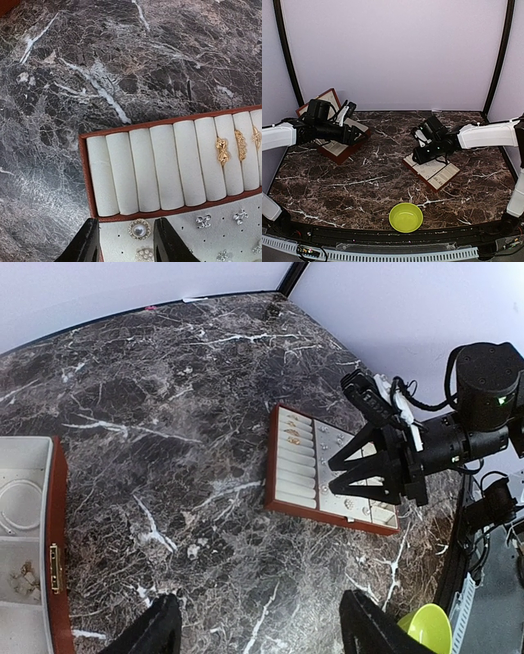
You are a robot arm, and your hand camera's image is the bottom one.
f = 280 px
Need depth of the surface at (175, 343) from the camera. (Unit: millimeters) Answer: 410 mm.
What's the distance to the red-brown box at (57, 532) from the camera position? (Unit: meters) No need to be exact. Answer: 0.19 m.
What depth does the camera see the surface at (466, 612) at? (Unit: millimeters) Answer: 372 mm.
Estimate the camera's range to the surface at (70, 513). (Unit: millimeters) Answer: 231 mm.
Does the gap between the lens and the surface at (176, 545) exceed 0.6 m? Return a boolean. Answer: False
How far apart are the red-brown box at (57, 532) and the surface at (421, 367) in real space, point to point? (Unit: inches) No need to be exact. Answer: 31 in.
